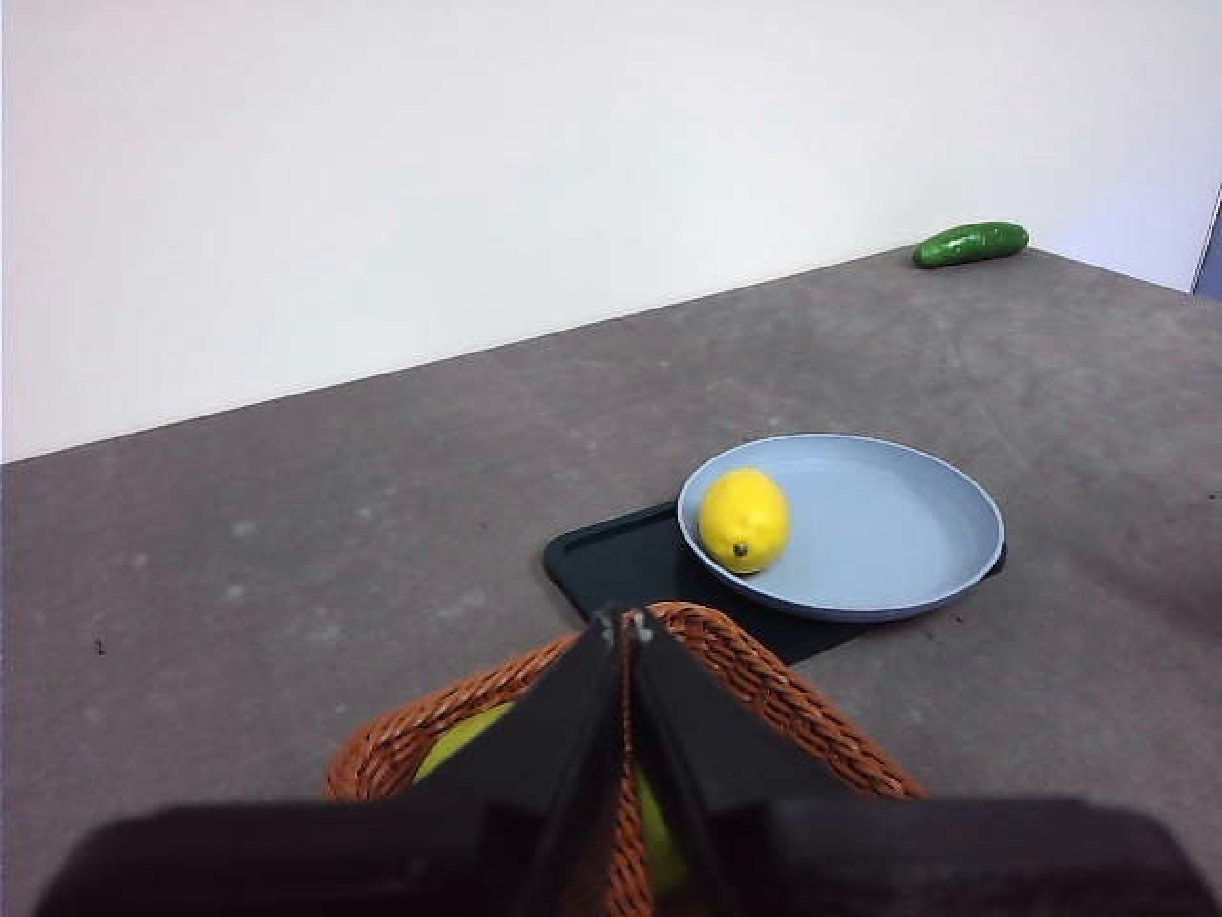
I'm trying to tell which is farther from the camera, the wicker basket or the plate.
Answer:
The plate
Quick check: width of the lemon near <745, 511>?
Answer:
About 55 millimeters
